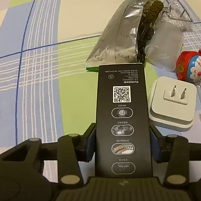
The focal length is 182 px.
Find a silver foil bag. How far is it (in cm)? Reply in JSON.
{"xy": [121, 37], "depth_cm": 25.0}
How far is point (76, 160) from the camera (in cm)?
7.5
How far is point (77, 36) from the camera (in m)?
0.309
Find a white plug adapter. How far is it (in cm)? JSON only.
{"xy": [173, 105], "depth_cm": 21.3}
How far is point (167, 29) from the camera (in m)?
0.276
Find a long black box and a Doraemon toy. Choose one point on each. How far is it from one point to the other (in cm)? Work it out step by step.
Long black box: pixel (122, 114), depth ≈ 14.6 cm
Doraemon toy: pixel (195, 66), depth ≈ 23.0 cm
Difference across the image ≈ 10.8 cm
Depth difference = 23.0 - 14.6 = 8.4 cm
Total distance = √(difference across the image² + depth difference²) = √(10.8² + 8.4²) = 13.7 cm
